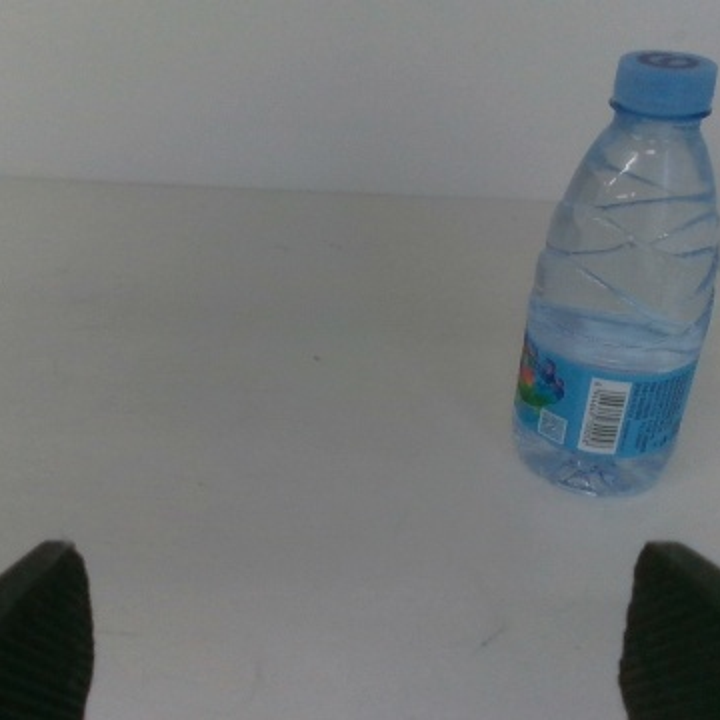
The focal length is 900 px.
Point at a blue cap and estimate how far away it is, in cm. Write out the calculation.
Pixel: (665, 81)
Edges: (617, 78), (712, 90)
Apparent size = √((712 − 617)² + (90 − 78)²) = 96 px
True size ≈ 3.0 cm
Distance = focal length × true size ÷ apparent size = 900 × 3.0 ÷ 96 = 28.1 cm
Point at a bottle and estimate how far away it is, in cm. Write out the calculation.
Pixel: (625, 279)
Edges: (581, 490), (673, 52)
Apparent size = √((673 − 581)² + (490 − 52)²) = 448 px
True size ≈ 16.5 cm
Distance = focal length × true size ÷ apparent size = 900 × 16.5 ÷ 448 = 33.1 cm
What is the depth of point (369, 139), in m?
0.614
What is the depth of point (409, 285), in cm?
51.9
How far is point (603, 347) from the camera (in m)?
0.327
